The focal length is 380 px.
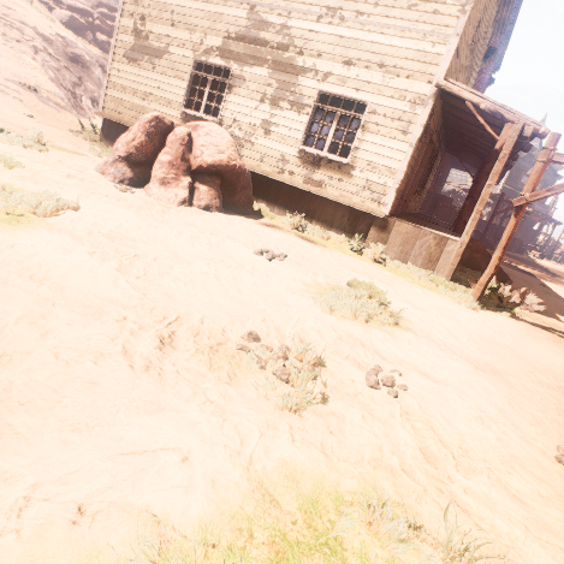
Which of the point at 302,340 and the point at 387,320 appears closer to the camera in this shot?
the point at 302,340

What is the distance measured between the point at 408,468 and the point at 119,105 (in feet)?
43.1

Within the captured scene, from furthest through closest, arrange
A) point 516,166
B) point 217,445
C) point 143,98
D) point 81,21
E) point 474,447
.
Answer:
point 516,166
point 81,21
point 143,98
point 474,447
point 217,445

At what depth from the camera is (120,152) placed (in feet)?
25.3

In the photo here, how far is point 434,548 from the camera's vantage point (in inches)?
79.5

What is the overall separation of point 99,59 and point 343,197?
83.1ft

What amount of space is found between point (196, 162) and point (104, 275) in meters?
5.05

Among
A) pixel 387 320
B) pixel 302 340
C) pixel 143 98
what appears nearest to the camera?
pixel 302 340

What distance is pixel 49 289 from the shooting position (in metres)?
3.05

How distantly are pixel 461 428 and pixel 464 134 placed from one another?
1110 centimetres

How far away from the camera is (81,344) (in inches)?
102

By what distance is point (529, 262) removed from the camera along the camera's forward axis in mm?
25612

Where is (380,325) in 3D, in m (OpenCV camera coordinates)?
(1.20, 0.51, 4.85)

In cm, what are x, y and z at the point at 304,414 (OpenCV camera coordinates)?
(15, 89, 272)

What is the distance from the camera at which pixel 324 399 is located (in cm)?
294

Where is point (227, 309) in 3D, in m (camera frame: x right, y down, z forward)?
(-0.55, 0.27, 3.90)

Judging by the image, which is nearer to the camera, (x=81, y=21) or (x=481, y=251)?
(x=481, y=251)

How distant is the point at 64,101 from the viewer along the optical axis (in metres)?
16.6

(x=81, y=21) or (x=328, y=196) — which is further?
(x=81, y=21)

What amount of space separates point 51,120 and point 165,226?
1220cm

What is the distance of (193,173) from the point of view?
826 cm

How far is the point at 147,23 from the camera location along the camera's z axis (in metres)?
11.0

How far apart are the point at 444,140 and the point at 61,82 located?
1933 centimetres
